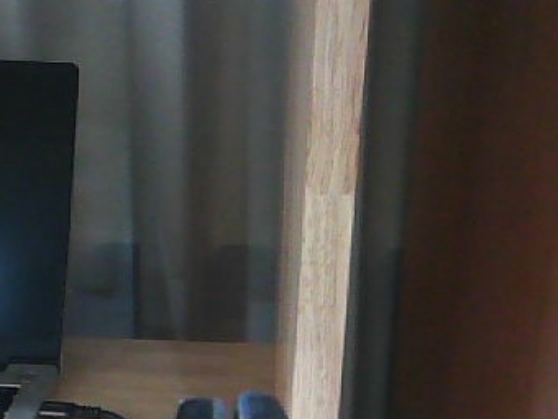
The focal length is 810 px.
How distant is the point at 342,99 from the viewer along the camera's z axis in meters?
0.237

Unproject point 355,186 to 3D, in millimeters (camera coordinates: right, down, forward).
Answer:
(25, -8, 273)

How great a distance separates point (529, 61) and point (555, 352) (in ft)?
0.569

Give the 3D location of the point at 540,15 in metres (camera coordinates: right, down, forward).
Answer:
(0.144, -0.106, 0.469)

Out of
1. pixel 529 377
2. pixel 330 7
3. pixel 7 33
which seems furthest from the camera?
pixel 7 33

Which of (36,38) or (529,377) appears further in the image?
(36,38)

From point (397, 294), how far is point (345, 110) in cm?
53.4

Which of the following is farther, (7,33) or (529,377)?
(7,33)

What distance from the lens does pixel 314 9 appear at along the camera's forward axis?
0.934ft

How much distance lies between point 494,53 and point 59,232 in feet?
1.023

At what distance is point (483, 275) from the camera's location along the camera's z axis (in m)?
0.560

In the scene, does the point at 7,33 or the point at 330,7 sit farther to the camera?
the point at 7,33

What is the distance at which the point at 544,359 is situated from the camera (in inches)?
18.13

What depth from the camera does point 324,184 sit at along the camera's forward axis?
243 millimetres

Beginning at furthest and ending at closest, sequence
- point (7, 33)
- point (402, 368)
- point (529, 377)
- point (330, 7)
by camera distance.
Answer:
point (402, 368) > point (7, 33) > point (529, 377) > point (330, 7)

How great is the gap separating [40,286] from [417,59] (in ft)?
1.177

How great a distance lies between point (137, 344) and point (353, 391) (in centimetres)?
24.7

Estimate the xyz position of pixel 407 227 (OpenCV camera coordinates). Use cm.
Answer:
(11.5, 1.7, 73.8)

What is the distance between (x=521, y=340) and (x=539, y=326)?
0.025 m

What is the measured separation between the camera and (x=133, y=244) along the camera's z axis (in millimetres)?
664

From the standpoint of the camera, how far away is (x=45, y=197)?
53.4cm

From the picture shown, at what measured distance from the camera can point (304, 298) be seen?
260 mm

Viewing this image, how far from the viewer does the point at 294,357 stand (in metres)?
0.277
